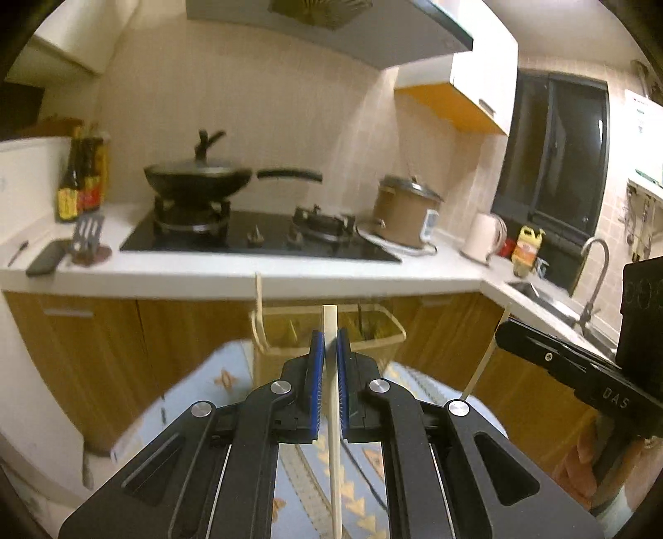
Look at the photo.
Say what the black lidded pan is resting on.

the left burner of the stove

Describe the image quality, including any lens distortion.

slightly soft, with wide-angle distortion

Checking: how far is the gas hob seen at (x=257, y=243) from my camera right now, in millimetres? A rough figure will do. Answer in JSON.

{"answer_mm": 560}

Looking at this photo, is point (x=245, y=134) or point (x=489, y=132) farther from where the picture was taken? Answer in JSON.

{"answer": "point (x=489, y=132)"}

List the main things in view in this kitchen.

pan, stove, lidded brown pot, kettle, bottles, basket, sink, range hood, cabinets, window, gripper

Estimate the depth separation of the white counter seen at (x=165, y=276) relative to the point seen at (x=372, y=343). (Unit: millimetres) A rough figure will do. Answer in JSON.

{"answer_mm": 79}

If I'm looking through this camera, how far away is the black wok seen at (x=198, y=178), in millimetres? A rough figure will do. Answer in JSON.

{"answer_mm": 485}

